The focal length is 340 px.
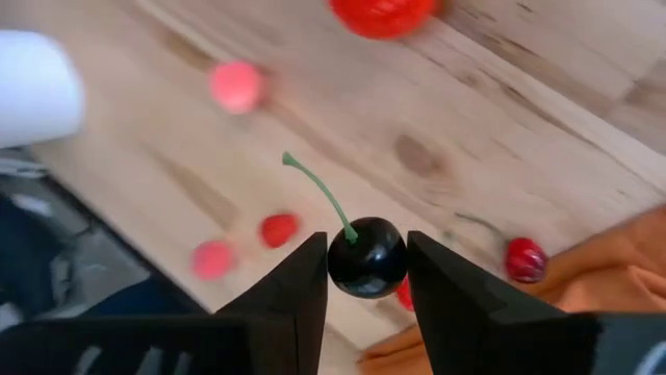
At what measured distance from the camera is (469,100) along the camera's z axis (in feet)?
0.56

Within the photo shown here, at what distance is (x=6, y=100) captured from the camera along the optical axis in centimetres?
25.6

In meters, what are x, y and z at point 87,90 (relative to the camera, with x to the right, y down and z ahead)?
(-0.221, -0.086, 0.293)

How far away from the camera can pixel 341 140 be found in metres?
0.21

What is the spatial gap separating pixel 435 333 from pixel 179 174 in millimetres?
258

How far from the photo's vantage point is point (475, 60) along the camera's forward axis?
0.17 metres

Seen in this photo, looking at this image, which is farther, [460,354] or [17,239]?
[17,239]

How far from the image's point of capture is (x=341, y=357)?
0.906 feet

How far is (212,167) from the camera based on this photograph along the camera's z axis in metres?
0.26

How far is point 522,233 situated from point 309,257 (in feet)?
0.48

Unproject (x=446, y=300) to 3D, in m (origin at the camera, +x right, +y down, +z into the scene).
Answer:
(0.023, 0.024, 0.073)

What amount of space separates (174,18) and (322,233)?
8.24 inches

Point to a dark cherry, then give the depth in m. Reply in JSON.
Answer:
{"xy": [366, 256], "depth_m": 0.102}

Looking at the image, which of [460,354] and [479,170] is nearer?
[460,354]

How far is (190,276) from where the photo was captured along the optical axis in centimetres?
32.3

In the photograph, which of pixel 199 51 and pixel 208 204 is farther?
pixel 208 204

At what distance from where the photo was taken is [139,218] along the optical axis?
32.6 cm

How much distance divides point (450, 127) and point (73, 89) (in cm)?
31.9
